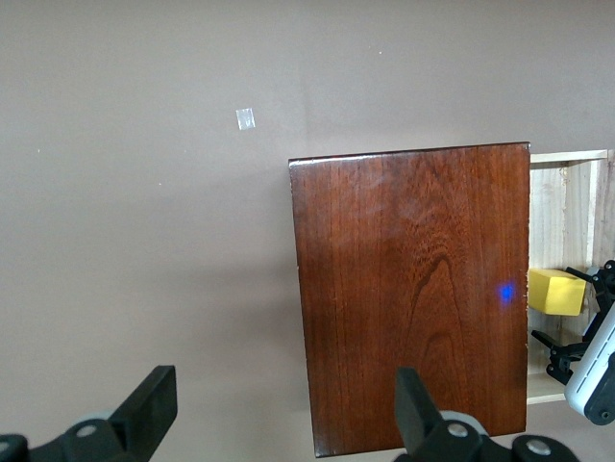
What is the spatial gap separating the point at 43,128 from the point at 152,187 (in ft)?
0.580

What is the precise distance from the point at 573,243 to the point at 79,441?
1.863ft

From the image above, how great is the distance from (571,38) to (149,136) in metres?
0.673

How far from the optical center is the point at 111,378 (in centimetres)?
61.7

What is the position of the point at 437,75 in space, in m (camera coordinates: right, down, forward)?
(0.198, -0.248, 0.576)

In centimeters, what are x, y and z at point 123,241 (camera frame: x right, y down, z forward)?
(-29.5, 0.9, 58.5)

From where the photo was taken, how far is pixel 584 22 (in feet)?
1.897

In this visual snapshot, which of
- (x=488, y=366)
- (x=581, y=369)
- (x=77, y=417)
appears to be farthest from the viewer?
(x=77, y=417)

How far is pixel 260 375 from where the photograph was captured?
2.081ft

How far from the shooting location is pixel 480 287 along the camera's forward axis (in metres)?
0.411

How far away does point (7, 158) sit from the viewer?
55.4cm

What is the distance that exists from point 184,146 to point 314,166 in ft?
0.920

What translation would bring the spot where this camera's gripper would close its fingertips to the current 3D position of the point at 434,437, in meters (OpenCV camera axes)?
(0.044, -0.007, -0.064)

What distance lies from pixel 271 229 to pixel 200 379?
0.284m

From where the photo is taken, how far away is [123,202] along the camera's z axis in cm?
57.5

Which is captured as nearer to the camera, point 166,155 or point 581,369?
point 581,369

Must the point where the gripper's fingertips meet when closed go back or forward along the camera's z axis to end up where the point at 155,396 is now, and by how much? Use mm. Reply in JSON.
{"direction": "back", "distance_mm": 32}

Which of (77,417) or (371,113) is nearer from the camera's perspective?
(371,113)

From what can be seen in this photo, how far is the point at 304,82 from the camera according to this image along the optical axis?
0.565 m

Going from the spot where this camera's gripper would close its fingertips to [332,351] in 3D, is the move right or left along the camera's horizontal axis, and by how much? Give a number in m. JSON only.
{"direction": "right", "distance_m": 0.034}

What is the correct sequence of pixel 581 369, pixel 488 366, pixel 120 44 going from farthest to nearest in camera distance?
pixel 120 44 > pixel 488 366 > pixel 581 369

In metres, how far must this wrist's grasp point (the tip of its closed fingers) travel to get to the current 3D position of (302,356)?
0.491

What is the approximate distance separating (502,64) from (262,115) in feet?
1.257

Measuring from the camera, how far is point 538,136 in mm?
601

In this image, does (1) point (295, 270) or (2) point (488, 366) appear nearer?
(2) point (488, 366)

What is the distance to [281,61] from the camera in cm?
55.8

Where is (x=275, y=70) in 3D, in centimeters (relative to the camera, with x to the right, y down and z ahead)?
(-5.3, -24.7, 55.9)
